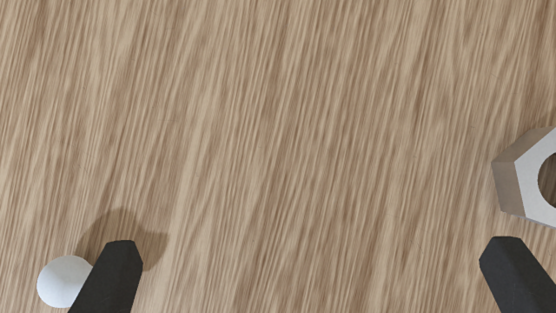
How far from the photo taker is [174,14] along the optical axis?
18.6cm

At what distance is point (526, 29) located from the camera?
172mm

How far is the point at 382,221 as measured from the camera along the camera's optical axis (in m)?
0.176

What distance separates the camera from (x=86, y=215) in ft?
0.616

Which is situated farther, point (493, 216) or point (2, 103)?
point (2, 103)

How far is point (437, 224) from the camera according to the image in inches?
6.83

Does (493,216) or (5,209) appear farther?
(5,209)

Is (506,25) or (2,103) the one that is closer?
(506,25)

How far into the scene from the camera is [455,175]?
0.173 meters

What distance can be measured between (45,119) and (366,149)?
15.8cm

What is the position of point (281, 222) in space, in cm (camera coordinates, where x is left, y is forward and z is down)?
(-0.1, 18.0, 3.1)

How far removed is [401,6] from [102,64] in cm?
14.6

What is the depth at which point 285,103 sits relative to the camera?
181mm

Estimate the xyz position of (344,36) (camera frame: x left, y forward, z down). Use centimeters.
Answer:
(-3.1, 17.9, -5.6)

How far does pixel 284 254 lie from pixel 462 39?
128 millimetres

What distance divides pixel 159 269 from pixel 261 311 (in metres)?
0.053

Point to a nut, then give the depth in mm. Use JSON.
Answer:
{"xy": [523, 176], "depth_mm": 151}

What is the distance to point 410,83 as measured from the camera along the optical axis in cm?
17.6

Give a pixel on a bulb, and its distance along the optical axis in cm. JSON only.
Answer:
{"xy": [62, 280], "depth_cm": 16.6}
